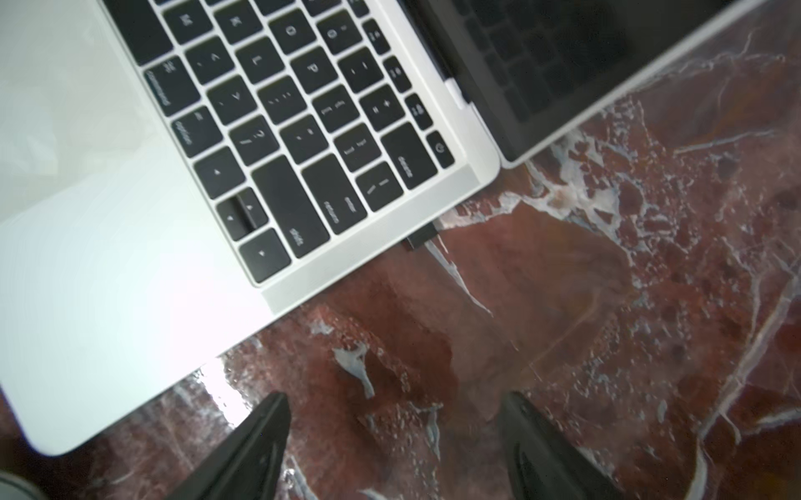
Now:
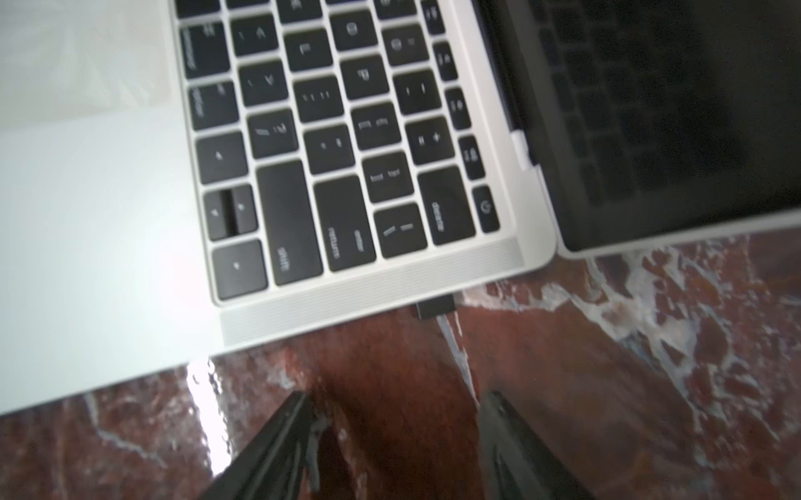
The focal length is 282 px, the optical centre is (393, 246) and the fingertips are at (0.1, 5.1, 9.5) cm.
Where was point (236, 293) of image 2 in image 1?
[269, 274]
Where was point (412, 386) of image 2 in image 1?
[421, 301]
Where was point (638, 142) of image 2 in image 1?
[545, 59]
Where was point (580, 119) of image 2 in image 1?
[495, 54]
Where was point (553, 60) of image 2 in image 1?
[462, 9]
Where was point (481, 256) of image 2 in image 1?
[445, 187]
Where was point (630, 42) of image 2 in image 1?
out of view
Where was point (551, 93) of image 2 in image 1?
[467, 39]
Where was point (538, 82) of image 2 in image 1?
[454, 32]
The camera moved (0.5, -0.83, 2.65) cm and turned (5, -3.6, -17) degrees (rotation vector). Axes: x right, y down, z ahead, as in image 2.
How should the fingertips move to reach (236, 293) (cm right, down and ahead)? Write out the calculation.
In image 1: (269, 274)
Lens distortion: small
With the camera's turn undone = (269, 274) rotated by (-5, 3.6, 17) degrees = (282, 263)
Disparity in x = 282 − 236 = 46 px
Pixels from centre = 282 − 393 = -111 px
Depth = (focal length × move right − pixels from centre × move ahead) / disparity = (282 × 0.5 − (-111) × 2.65) / 46 = (141 − (-294.15)) / 46 = 435.15 / 46 = 9.5 cm
Right of the camera = (x − centre x) × depth / focal length = (236 − 393) × 9.5 / 282 = -5.3 cm
Down from the camera = (y − centre y) × depth / focal length = (293 − 246) × 9.5 / 282 = 1.6 cm
From the fingertips = (right, down, depth) − fingertips = (-5.3, 1.6, 9.5) − (0.1, 5.1, 9.5) = (-5.4, -3.5, 0.0) cm
Between the fingers? no
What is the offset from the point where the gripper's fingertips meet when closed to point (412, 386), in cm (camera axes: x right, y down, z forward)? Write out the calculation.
In image 1: (421, 301)
Lens distortion: small, but non-square pixels can throw off triangulation
Depth by eye ≈ 10.3 cm
Right of the camera ≈ 0.7 cm
Down from the camera ≈ 4.8 cm
From the fingertips = (right, down, depth) − fingertips = (0.7, 4.8, 10.3) − (0.1, 5.1, 9.5) = (0.6, -0.3, 0.8) cm
Between the fingers? maybe
